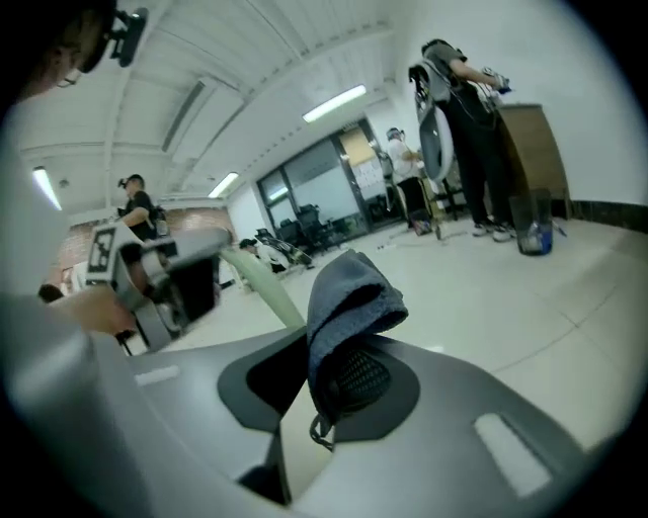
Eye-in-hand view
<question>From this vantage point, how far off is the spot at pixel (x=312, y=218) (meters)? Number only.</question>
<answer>3.165</answer>
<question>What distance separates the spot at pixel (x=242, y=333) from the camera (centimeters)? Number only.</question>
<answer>81.2</answer>
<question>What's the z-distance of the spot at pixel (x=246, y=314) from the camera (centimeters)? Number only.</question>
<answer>115.7</answer>
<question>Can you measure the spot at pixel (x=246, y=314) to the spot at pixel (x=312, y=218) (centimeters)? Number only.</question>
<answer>240.5</answer>
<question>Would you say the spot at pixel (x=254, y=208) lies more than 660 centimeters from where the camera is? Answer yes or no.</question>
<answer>No.</answer>
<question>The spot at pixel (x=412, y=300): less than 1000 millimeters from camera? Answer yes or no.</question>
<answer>Yes.</answer>
